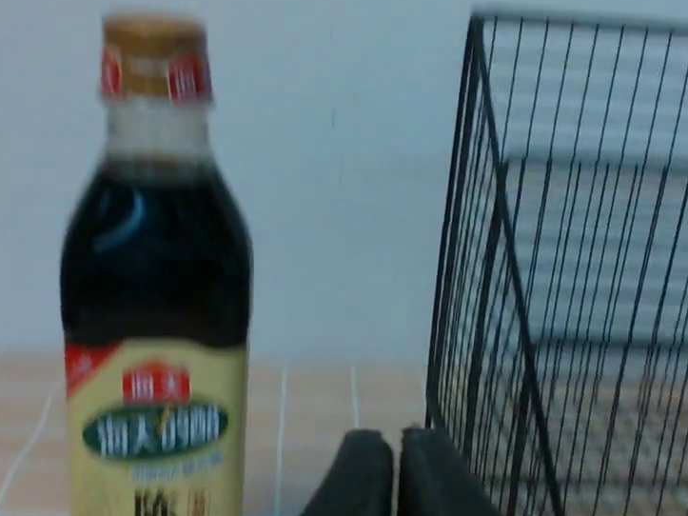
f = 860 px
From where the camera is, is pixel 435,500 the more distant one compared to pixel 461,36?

No

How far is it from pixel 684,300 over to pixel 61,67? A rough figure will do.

45 cm

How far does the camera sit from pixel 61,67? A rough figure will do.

53 cm

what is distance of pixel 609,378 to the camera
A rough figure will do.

62 cm

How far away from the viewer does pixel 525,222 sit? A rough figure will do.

58 cm

